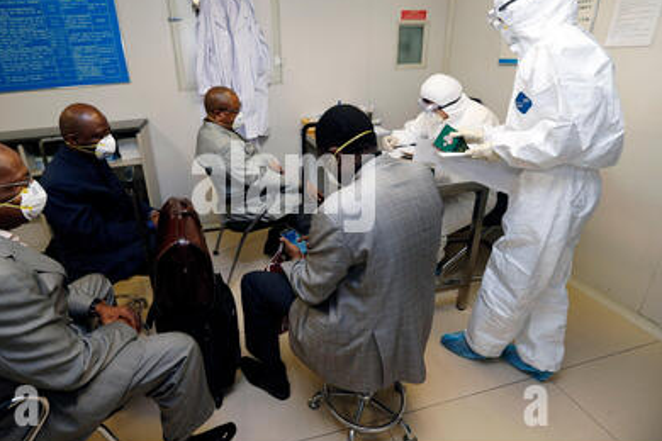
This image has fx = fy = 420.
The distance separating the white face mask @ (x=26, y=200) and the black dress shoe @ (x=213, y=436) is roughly 0.82 m.
